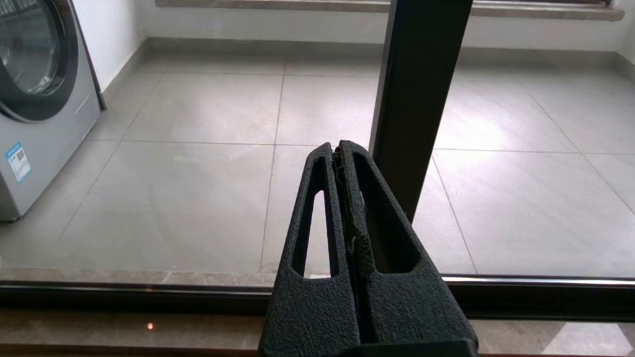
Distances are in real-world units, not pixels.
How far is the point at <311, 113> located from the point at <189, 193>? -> 2.2 feet
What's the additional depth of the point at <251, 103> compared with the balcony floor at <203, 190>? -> 1.4 feet
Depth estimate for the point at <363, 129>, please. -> 5.8 feet
